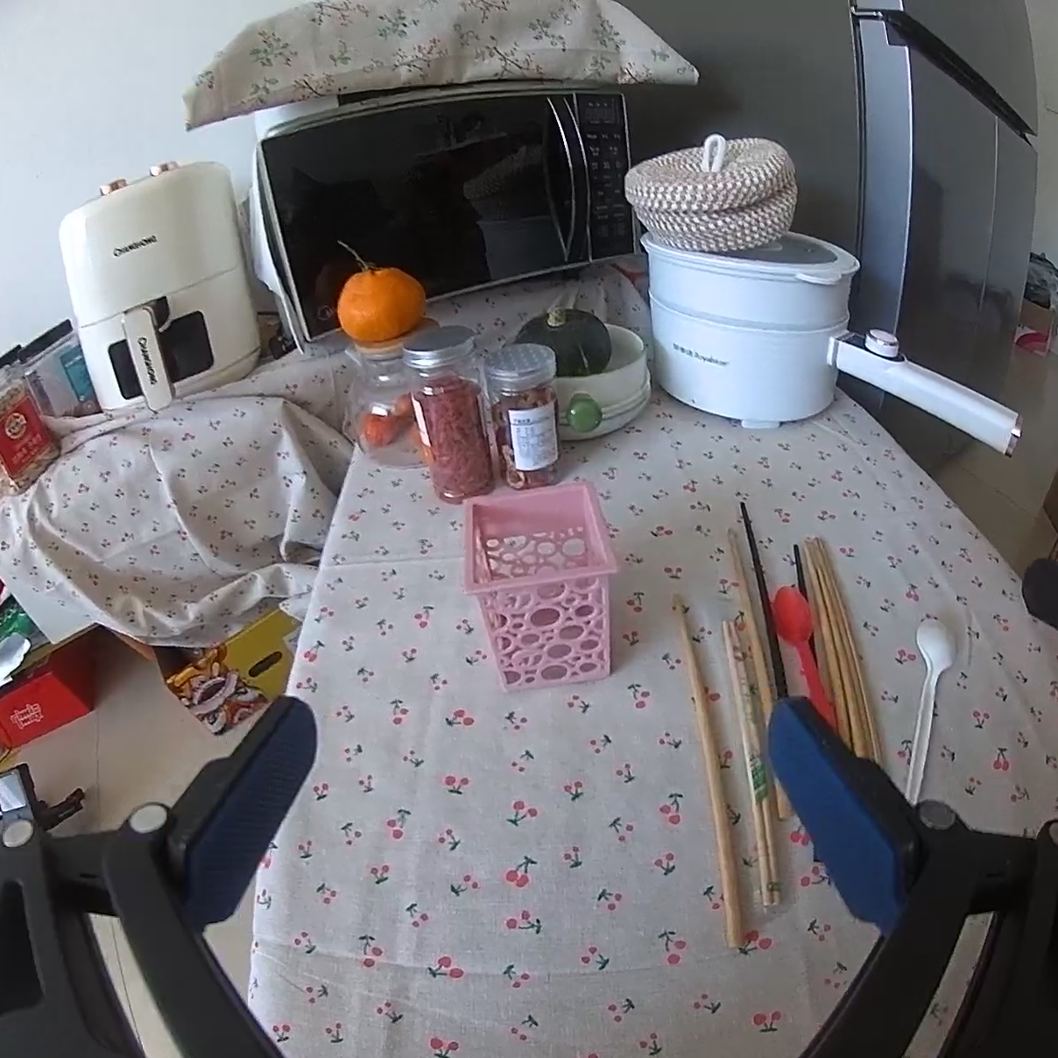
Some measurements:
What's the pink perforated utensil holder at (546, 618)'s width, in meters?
0.068 meters
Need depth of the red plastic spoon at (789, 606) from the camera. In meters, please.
0.340 meters
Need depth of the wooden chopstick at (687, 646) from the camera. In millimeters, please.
336 millimeters
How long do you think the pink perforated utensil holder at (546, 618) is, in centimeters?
11.7 centimeters
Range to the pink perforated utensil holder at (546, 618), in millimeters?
287 millimeters
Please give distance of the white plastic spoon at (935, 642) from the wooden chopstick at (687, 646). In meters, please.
0.181 meters
